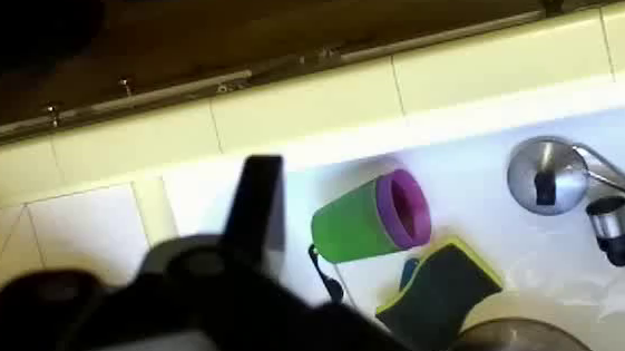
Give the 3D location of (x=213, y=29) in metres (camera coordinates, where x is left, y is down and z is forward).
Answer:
(0.196, -0.289, 1.605)

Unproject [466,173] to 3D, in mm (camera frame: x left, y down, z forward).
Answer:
(-151, -3, 798)

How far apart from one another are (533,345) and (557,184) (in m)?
0.155

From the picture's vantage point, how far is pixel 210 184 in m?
0.707

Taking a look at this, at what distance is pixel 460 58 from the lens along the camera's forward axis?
0.584 meters

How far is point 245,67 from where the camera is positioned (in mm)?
1609

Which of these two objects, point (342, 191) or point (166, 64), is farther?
point (166, 64)

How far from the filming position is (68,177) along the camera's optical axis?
720 millimetres

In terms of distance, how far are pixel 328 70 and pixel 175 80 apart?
1.085 m

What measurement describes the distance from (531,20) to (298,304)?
51.9 cm

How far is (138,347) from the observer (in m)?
0.115

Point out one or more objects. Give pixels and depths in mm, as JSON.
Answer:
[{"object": "sponge", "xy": [439, 296], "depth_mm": 820}, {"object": "green-purple cup", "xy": [373, 217], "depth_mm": 757}]

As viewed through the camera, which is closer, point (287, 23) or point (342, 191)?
point (342, 191)

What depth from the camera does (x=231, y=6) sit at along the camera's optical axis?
1.580m

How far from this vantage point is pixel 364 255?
79.1 cm

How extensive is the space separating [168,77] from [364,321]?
1610mm

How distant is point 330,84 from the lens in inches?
24.44

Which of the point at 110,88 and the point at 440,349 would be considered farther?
the point at 110,88
